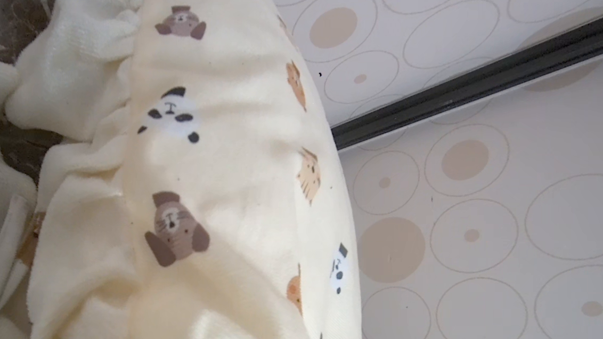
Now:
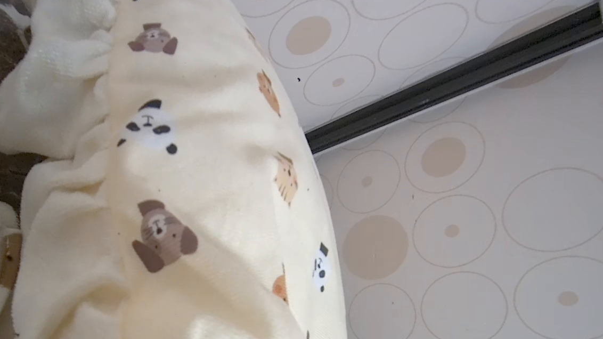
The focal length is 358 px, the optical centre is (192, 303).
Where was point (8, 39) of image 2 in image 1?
[30, 5]
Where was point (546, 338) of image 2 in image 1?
out of view
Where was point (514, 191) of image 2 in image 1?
[539, 196]
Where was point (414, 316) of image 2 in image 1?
[428, 321]
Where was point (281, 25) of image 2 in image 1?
[306, 16]
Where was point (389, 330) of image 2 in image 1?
[402, 334]
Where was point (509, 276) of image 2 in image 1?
[530, 284]
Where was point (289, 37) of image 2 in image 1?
[313, 29]
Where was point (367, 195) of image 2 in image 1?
[384, 196]
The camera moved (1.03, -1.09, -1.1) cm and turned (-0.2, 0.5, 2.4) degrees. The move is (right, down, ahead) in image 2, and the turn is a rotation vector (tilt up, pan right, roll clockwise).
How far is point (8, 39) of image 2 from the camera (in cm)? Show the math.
Match in image 1: (30, 5)
Lens distortion: small, but non-square pixels can throw off triangulation
Depth: about 25.1 cm
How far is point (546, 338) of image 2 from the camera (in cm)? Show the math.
Match in image 1: out of view, so can't triangulate
Depth: about 48.3 cm
